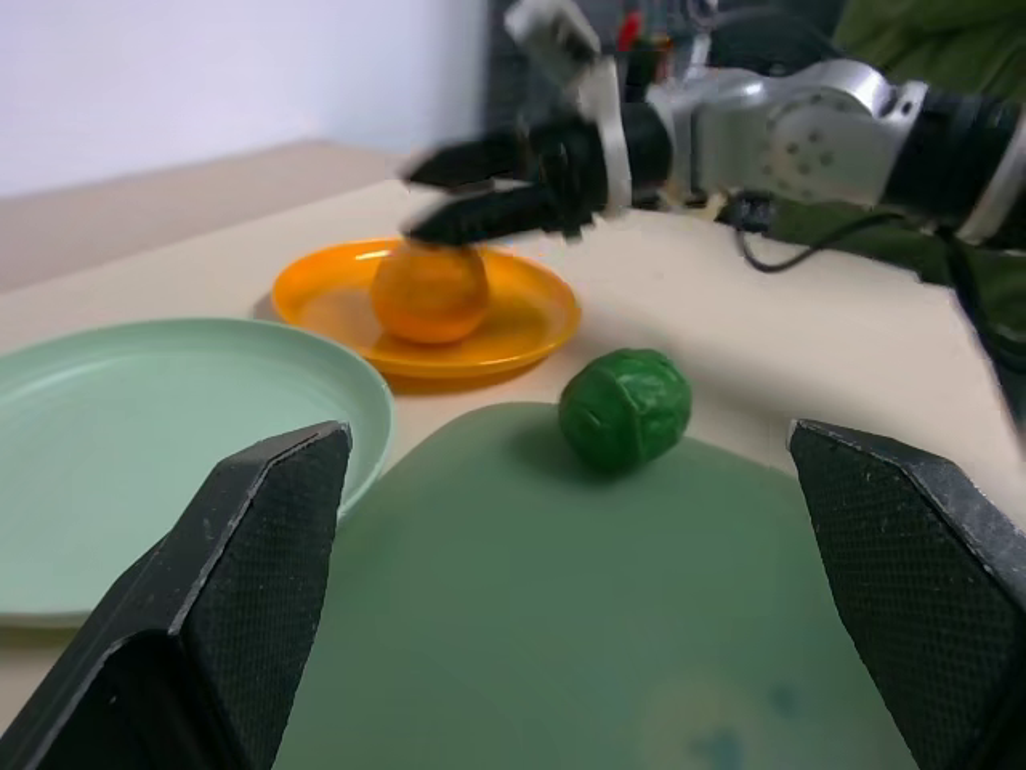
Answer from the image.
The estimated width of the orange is 6.9 centimetres.
